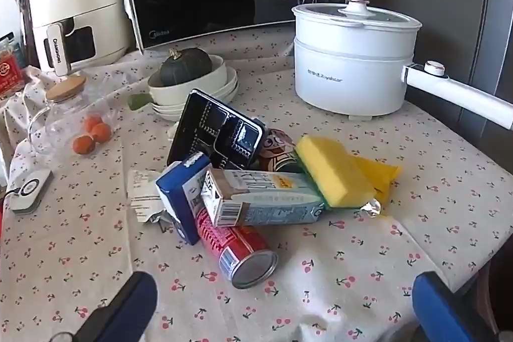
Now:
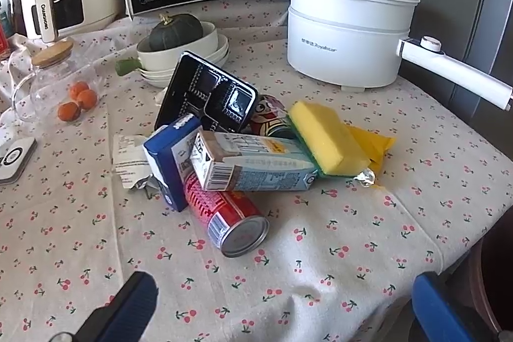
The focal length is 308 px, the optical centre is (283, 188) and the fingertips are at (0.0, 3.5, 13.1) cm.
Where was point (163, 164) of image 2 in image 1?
[174, 200]
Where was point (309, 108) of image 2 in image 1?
[315, 143]
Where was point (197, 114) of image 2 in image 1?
[206, 151]
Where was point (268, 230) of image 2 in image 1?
[278, 262]
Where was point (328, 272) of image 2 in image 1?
[334, 302]
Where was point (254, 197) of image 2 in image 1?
[263, 231]
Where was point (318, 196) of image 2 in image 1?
[326, 228]
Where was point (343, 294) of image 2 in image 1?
[349, 323]
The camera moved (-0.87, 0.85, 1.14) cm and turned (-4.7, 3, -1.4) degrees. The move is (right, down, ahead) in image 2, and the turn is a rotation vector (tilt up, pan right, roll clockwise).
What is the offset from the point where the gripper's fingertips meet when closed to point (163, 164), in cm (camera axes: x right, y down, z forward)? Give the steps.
Match in image 1: (174, 200)
Lens distortion: small
With the camera's turn undone = (174, 200) rotated by (4.7, -3, 1.4) degrees = (155, 172)
Disparity in x = 155 − 163 = -8 px, too small to triangulate
Estimated depth ≈ 26.5 cm
Right of the camera ≈ -11.0 cm
Down from the camera ≈ -2.2 cm
From the fingertips = (right, down, depth) − fingertips = (-11.0, -2.2, 26.5) − (0.0, 3.5, 13.1) = (-11.0, -5.7, 13.4) cm
Is that point where the fingertips would close? no
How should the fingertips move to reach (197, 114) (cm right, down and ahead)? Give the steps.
Match in image 1: (206, 151)
Lens distortion: small
With the camera's turn undone = (206, 151) rotated by (4.7, -3, 1.4) degrees = (189, 122)
Disparity in x = 189 − 197 = -8 px, too small to triangulate
Estimated depth ≈ 34.4 cm
Right of the camera ≈ -10.1 cm
Down from the camera ≈ -8.7 cm
From the fingertips = (right, down, depth) − fingertips = (-10.1, -8.7, 34.4) − (0.0, 3.5, 13.1) = (-10.1, -12.2, 21.3) cm
Is that point where the fingertips would close? no
